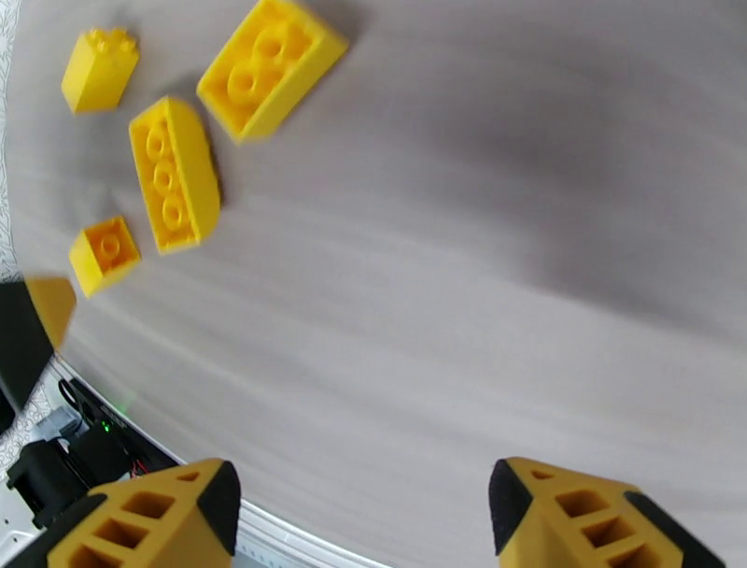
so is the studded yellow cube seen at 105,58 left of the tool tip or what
yes

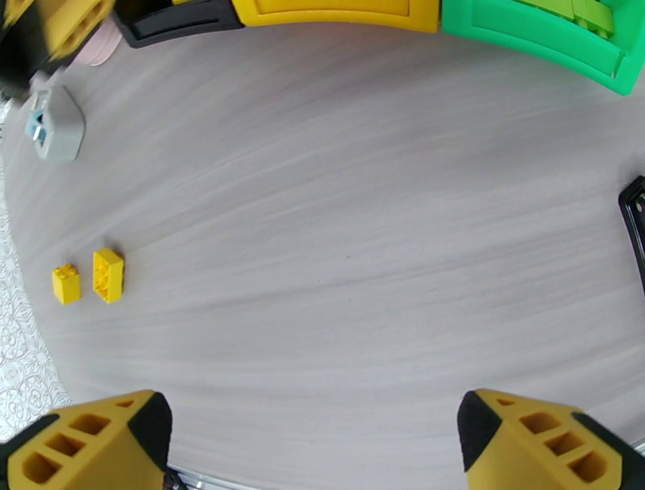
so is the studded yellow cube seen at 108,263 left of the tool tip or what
yes

